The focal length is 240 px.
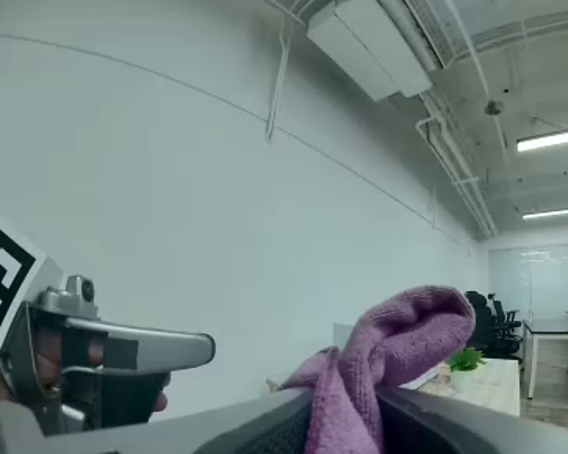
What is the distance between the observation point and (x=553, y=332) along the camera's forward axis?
117.2 cm

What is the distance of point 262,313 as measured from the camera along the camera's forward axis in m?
1.174

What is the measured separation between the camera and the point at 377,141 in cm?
221.5

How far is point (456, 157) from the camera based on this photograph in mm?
2275

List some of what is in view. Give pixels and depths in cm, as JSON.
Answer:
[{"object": "cloth", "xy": [359, 409], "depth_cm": 6.7}]

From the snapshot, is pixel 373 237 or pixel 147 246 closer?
pixel 147 246

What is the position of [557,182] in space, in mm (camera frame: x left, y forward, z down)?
(-5309, 2813, -1272)

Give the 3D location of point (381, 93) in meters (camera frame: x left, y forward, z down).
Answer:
(-0.765, 1.857, -1.195)

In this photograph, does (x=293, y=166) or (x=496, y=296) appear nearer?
(x=293, y=166)

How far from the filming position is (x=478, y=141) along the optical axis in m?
3.122

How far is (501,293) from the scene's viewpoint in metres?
3.897

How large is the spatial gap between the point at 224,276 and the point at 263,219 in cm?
36.4

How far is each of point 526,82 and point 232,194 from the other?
3.518m

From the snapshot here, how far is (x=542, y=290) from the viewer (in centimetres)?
304.0

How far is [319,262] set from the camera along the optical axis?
4.853 ft

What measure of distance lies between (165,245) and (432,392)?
1233 mm

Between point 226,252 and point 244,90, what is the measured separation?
3.098 ft

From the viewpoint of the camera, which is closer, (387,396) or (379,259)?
(387,396)
